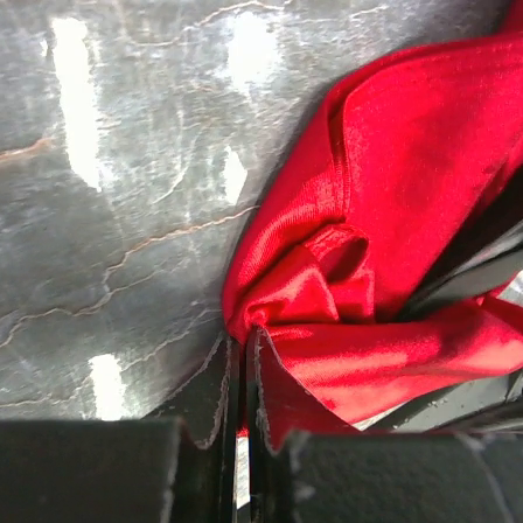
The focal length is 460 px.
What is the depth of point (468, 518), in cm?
3.0
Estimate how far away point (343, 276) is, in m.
0.156
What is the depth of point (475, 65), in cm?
13.7
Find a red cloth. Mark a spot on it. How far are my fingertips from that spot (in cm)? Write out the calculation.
Where the fingertips would meet: pixel (244, 339), depth ≈ 14.9 cm
Red cloth: pixel (418, 139), depth ≈ 14.7 cm
Ahead = object depth − fingertip depth = 14.7 − 14.9 = -0.2 cm
Right of the fingertips ≈ 5.6 cm
Down from the fingertips ≈ -6.4 cm
Total distance = √(ahead² + right² + down²) = √((-0.2)² + 5.6² + (-6.4)²) = 8.5 cm
